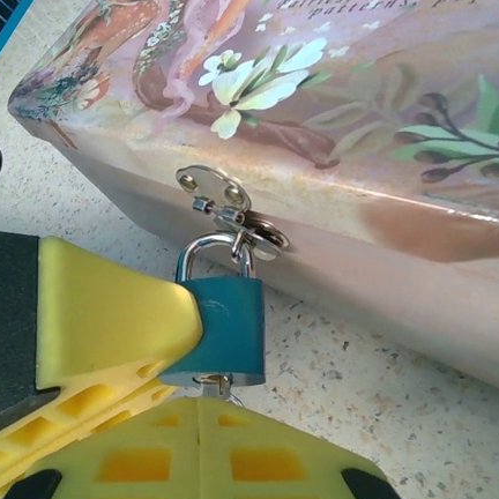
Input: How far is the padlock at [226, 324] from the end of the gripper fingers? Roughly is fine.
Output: about 2 cm
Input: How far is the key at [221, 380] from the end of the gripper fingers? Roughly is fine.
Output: about 1 cm
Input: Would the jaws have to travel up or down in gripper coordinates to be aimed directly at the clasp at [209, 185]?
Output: up
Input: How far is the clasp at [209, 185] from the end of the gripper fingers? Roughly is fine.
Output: about 5 cm
